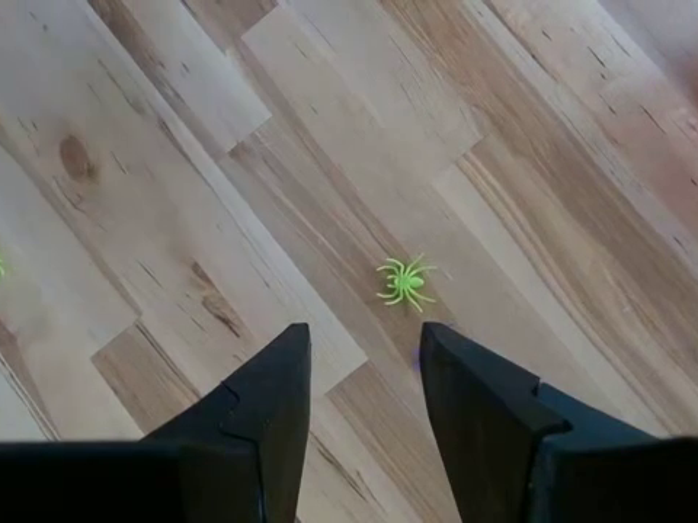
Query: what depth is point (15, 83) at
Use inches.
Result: 11.1 inches
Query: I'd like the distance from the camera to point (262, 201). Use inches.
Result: 10.7 inches
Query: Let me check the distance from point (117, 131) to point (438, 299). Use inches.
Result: 8.5 inches
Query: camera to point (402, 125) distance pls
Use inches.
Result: 10.6 inches
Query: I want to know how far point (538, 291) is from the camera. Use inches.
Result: 10.4 inches
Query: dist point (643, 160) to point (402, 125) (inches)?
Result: 5.2 inches
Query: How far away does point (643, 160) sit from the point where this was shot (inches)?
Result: 10.4 inches
